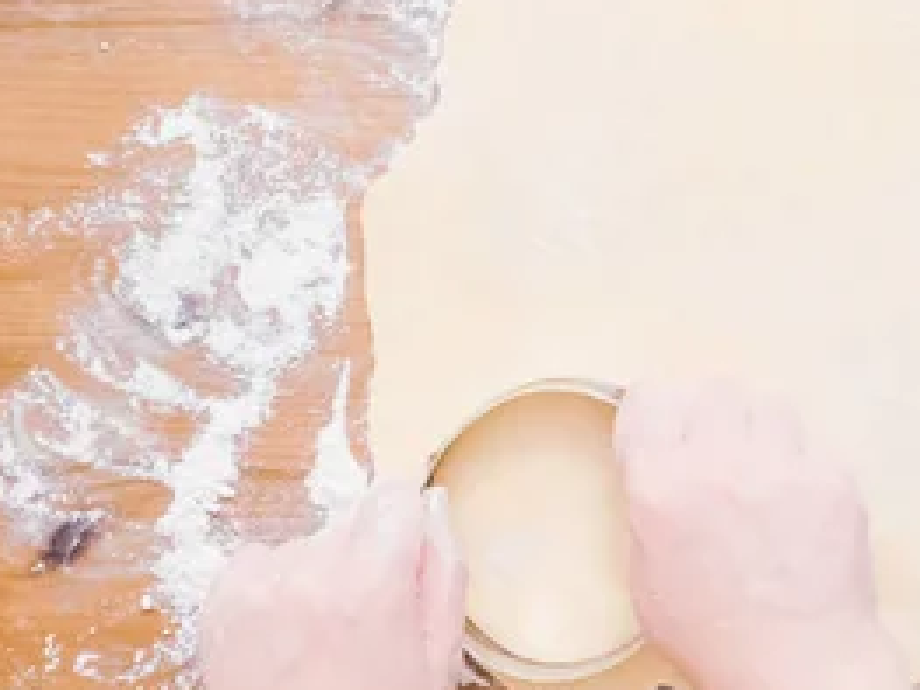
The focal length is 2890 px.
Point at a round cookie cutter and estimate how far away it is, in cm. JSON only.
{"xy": [470, 628], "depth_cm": 108.6}
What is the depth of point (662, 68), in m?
1.096
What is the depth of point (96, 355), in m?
1.108
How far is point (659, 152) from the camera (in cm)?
109.5
